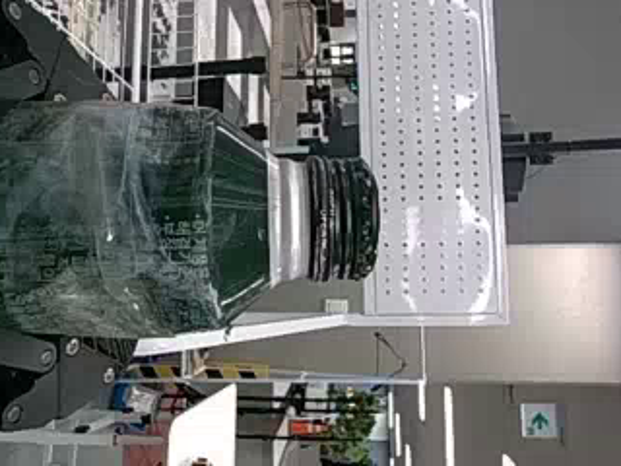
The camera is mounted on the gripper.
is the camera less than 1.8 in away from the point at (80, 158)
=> no
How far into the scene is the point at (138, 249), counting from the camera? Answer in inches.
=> 4 in
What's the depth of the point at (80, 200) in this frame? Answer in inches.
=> 4 in
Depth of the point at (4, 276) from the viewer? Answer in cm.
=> 9 cm
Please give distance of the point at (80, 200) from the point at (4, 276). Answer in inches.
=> 1 in
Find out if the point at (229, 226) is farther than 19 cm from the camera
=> no
